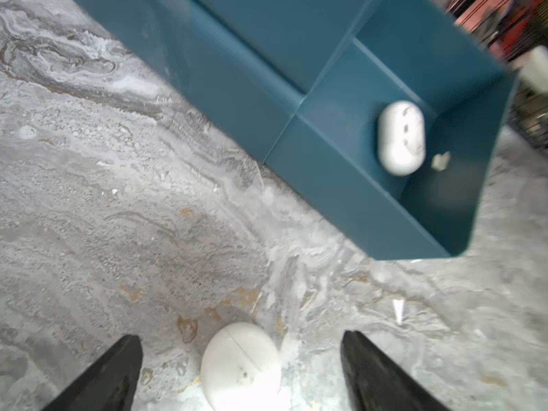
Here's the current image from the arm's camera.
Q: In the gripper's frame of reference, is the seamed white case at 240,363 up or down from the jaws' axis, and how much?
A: Down 4.8 centimeters.
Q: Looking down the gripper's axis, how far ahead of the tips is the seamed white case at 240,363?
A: Roughly 2.0 centimeters.
